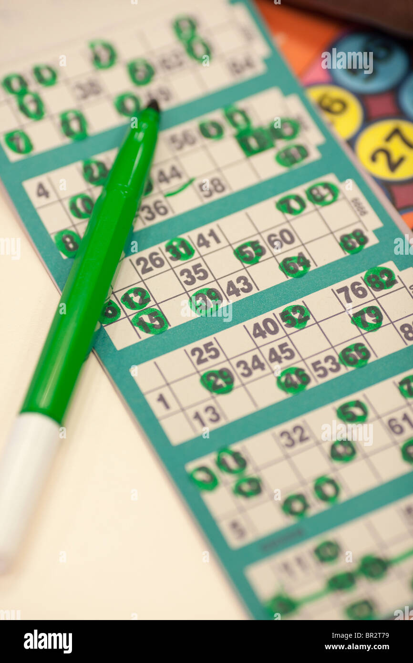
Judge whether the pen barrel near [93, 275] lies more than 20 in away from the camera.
No

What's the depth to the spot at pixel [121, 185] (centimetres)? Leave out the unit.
24.9

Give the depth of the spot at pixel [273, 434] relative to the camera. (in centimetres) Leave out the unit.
23.9

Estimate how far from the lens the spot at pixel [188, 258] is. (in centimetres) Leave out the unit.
25.5

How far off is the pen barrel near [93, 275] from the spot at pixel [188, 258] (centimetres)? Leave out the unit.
3.0

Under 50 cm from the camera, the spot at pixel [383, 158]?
Yes

